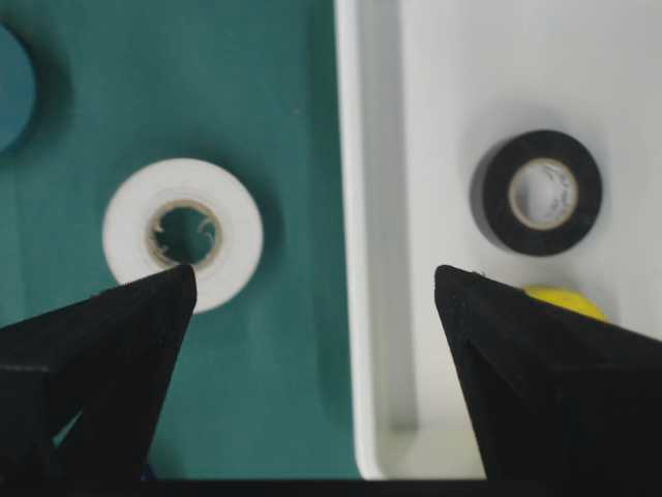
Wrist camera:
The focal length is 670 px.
Operator: i need the depth for the spot at pixel (324, 49)
Answer in a sentence.
Robot: The scene depth at the spot at pixel (324, 49) is 34.5 cm.
Operator: How far is the spot at pixel (347, 411) from where the picture was taken? Answer in a sentence.
Robot: From where the picture was taken, the spot at pixel (347, 411) is about 36.1 cm away.
Operator: How far away does the spot at pixel (361, 159) sit from the point where this was shot? Answer in a sentence.
Robot: Measured from the camera, the spot at pixel (361, 159) is 31.3 cm away.
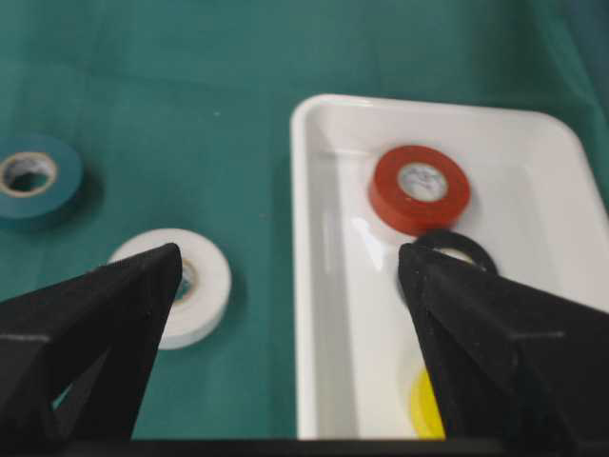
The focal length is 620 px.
Operator: i need the depth for the spot at pixel (174, 288)
Answer in a sentence.
Robot: The scene depth at the spot at pixel (174, 288) is 15.4 cm.
Operator: How far is the spot at pixel (525, 133) from where the picture was taken? Answer in a sentence.
Robot: From where the picture was taken, the spot at pixel (525, 133) is about 48.3 cm away.
Operator: How far away does the spot at pixel (413, 184) sit from the point where this was shot? Answer in a sentence.
Robot: Measured from the camera, the spot at pixel (413, 184) is 46.7 cm away.
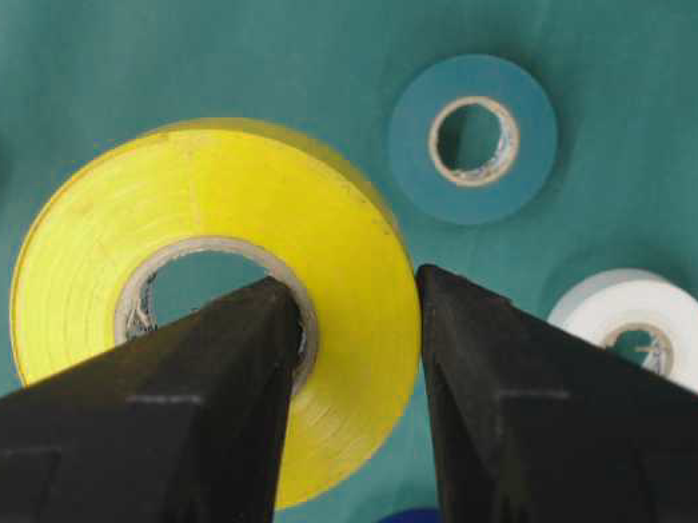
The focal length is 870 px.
Operator: i need the depth for the spot at pixel (410, 480)
Answer in a sentence.
Robot: The scene depth at the spot at pixel (410, 480) is 41.6 cm.
Operator: How far is the spot at pixel (62, 31) from where the picture was taken? Answer in a sentence.
Robot: From where the picture was taken, the spot at pixel (62, 31) is about 34.1 cm away.
Operator: How far away does the spot at pixel (171, 335) sit from the point where this was shot? Answer in a sentence.
Robot: Measured from the camera, the spot at pixel (171, 335) is 11.1 cm away.
